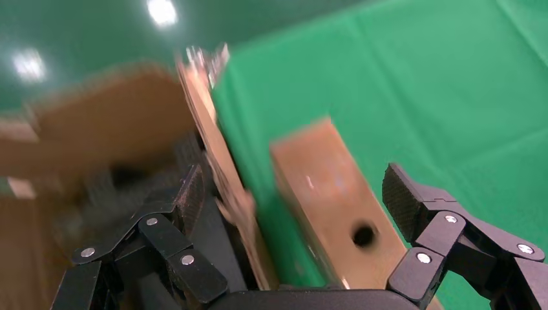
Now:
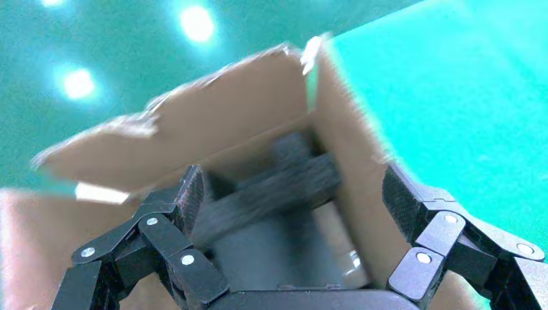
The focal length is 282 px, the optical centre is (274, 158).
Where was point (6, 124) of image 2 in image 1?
out of view
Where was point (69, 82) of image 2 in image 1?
out of view
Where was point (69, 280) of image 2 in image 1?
on the gripper
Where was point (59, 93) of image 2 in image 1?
out of view
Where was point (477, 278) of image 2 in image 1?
on the gripper
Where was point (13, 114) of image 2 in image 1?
out of view
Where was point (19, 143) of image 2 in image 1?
out of view
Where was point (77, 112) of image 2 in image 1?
out of view
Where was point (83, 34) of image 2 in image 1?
out of view
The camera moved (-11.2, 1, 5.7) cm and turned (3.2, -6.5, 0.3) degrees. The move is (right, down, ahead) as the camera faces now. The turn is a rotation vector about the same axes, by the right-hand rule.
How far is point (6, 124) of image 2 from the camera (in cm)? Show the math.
Match in image 1: out of view, so can't triangulate
Depth ≈ 44.1 cm
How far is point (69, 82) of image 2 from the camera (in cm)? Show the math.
Match in image 1: out of view, so can't triangulate
Depth ≈ 44.6 cm
